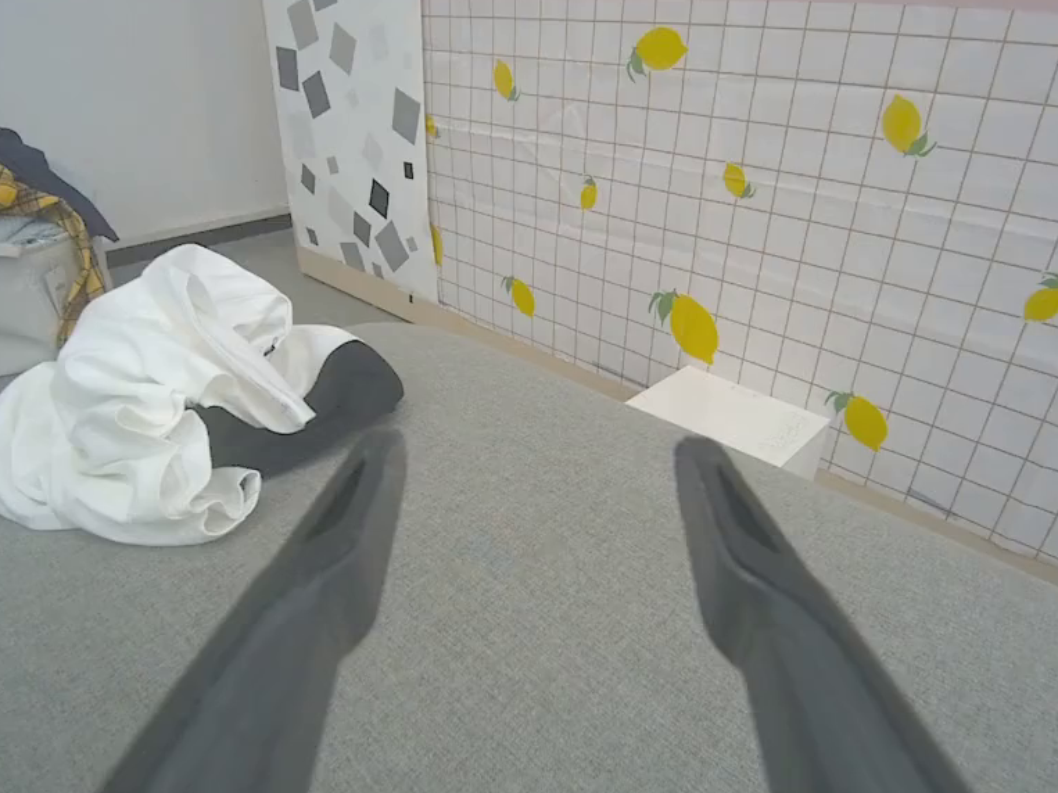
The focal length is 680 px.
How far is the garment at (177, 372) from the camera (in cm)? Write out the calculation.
Physical span ≈ 16.4 cm
Endpoints: (81, 527), (241, 270)
Span in the image = √((241 - 81)² + (527 - 270)²) = 303 px
Distance = focal length · physical span / span in the image = 680 · 16.4 / 303 = 36.8 cm
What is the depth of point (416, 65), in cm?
112.4
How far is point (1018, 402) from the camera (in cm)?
67.6
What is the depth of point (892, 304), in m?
0.73
